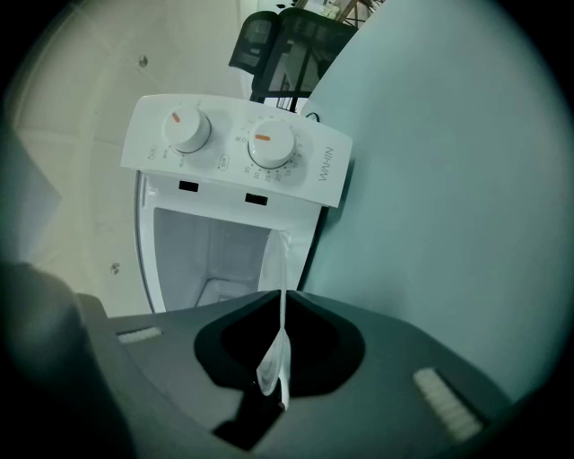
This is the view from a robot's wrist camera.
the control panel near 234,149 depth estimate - 4.4 inches.
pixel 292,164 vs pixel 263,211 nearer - Pixel 292,164.
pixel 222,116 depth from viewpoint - 4.0 inches.
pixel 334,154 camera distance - 5.2 inches.
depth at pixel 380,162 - 4.6 inches.
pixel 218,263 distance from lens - 17.9 inches.
